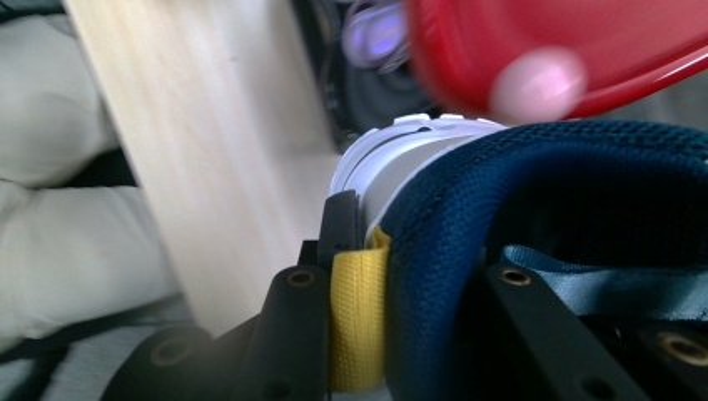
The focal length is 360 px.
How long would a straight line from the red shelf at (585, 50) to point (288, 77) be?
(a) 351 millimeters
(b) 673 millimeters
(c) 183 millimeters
a
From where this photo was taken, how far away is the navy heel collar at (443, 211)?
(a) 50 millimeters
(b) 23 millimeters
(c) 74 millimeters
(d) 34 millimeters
c
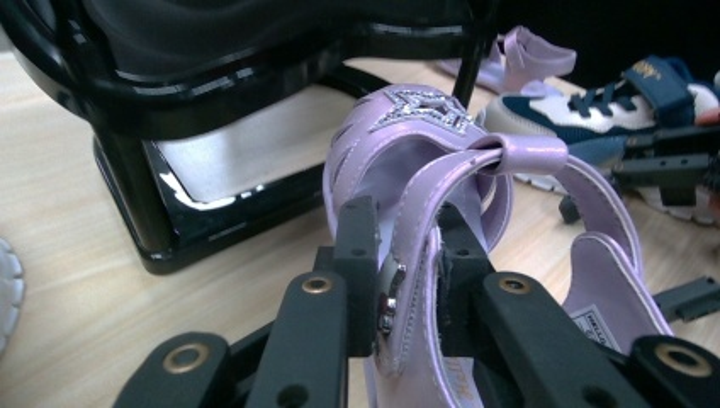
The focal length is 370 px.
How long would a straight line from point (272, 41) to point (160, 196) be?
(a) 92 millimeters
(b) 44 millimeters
a
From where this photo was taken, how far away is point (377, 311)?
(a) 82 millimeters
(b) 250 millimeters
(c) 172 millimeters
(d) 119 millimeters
a
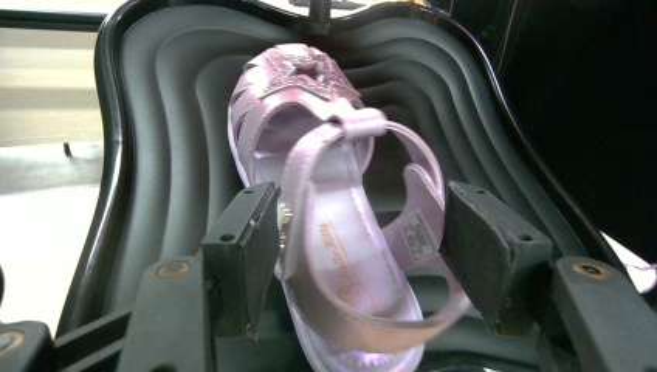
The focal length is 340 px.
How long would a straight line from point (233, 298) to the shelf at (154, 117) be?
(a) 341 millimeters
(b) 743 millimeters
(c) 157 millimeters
c
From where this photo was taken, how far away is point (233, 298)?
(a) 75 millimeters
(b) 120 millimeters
a
